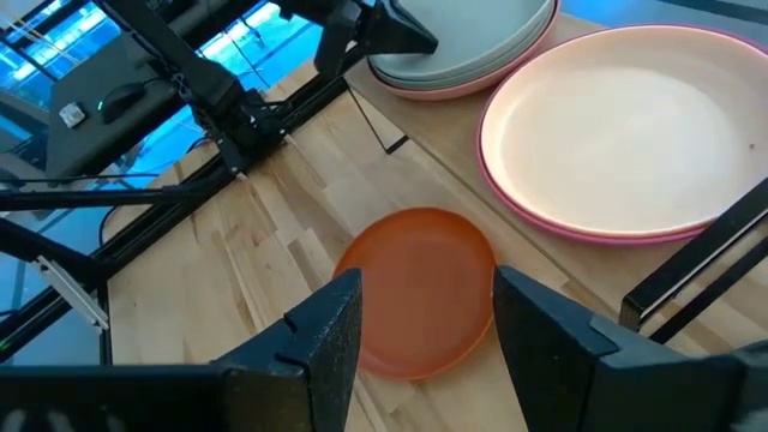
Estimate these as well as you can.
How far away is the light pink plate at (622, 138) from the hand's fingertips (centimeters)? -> Roughly 23.4 cm.
